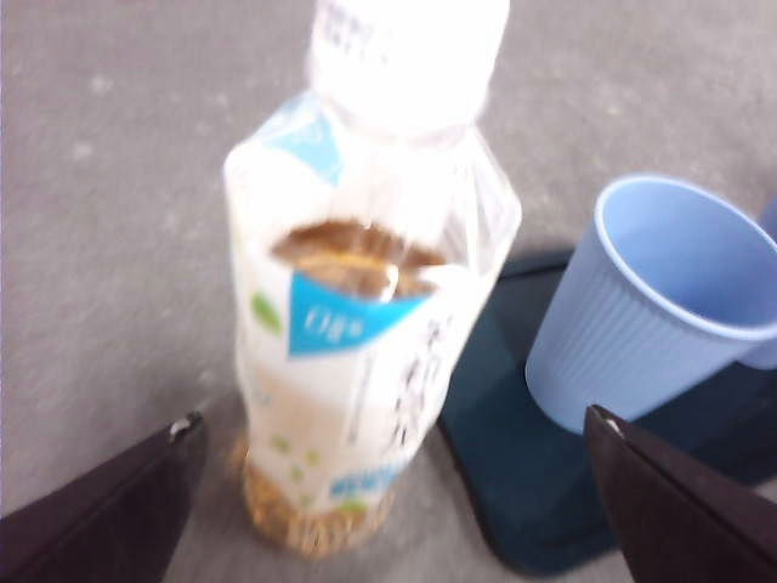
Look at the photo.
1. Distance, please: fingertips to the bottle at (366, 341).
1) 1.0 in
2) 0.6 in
1)
